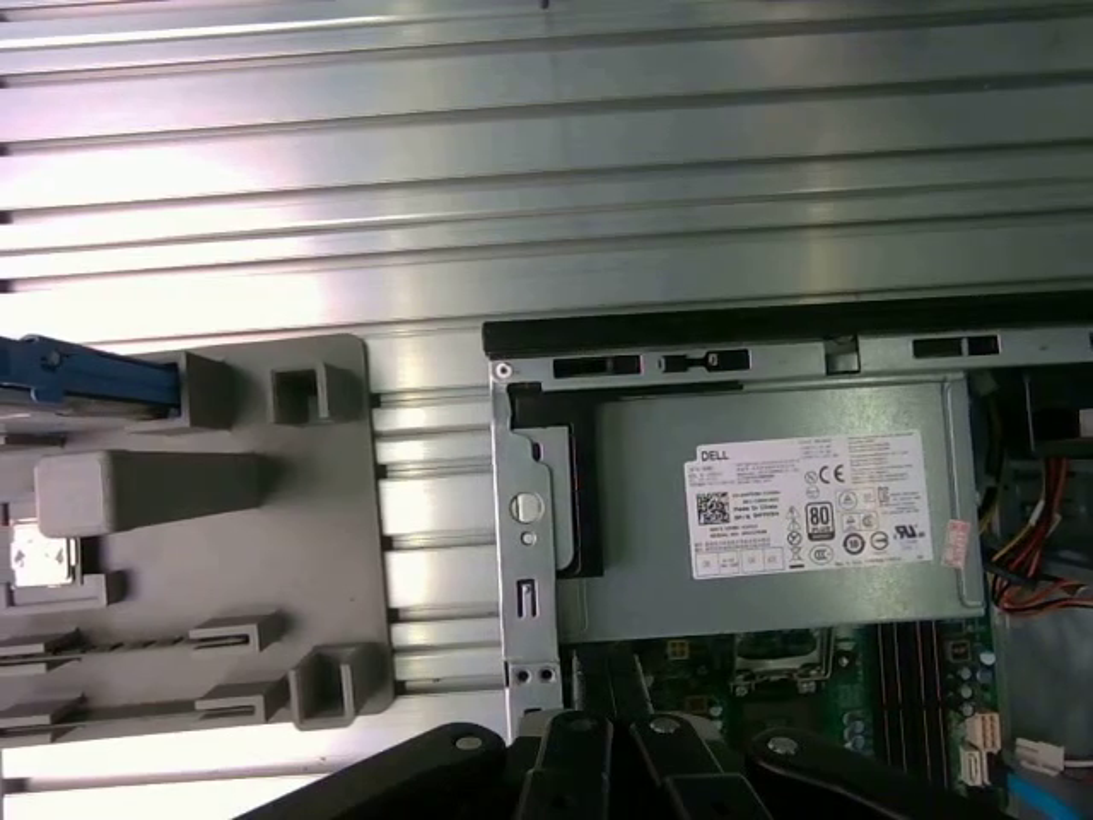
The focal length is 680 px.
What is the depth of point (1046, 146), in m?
0.377
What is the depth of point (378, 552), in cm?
36.7
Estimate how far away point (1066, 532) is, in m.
0.359
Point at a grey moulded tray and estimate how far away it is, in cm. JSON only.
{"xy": [217, 598], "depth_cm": 36.6}
